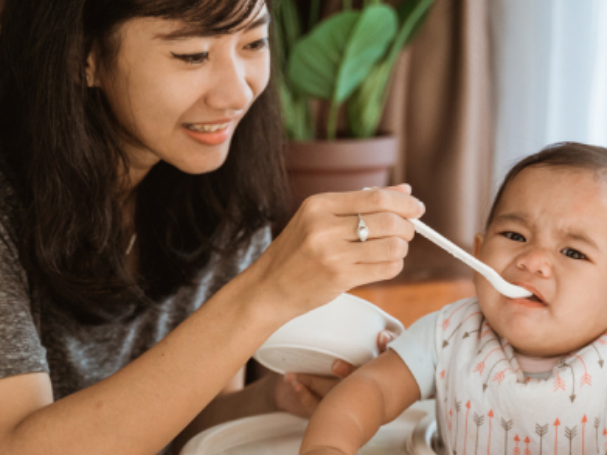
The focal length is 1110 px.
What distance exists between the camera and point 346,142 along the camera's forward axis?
1.85 m

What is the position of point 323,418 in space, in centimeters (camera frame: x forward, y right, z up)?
(92, 2, -16)

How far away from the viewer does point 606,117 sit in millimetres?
1781

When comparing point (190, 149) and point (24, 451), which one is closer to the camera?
point (24, 451)

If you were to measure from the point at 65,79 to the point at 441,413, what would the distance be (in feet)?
1.51

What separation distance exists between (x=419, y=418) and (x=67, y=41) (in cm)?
48

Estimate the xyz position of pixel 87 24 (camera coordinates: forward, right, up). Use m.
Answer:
(1.06, -0.19, 0.19)

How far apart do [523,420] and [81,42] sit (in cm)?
53

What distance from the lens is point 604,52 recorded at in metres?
1.79

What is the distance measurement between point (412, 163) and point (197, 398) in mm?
1300

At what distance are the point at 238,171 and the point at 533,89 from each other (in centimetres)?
89

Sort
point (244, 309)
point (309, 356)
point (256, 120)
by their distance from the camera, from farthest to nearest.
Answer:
point (256, 120) > point (309, 356) > point (244, 309)

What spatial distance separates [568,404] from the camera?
2.97 ft

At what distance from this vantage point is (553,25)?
1917 millimetres

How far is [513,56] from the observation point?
2014 millimetres

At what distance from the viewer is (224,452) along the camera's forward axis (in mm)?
946

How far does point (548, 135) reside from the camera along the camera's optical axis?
6.41ft

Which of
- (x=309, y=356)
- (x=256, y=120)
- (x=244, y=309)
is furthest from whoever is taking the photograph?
(x=256, y=120)

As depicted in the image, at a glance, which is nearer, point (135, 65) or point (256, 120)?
point (135, 65)

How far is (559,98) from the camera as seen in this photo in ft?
6.24

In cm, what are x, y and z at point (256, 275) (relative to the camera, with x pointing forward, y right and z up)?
(88, -4, -4)

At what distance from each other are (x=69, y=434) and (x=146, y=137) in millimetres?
309
